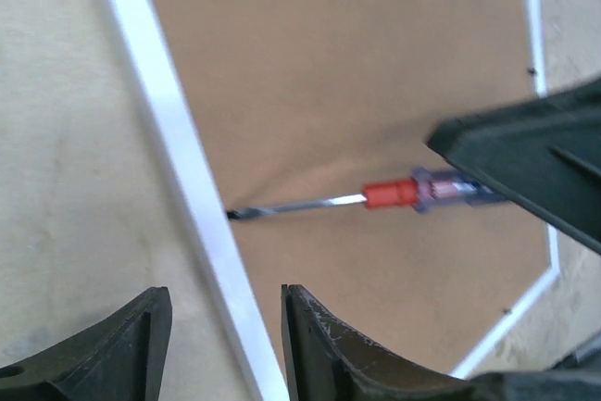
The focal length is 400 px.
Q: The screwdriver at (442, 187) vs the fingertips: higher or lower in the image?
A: higher
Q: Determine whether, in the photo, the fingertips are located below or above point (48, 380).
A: above
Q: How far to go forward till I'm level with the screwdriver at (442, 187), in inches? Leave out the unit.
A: 1.7
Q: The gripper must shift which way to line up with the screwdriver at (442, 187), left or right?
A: right
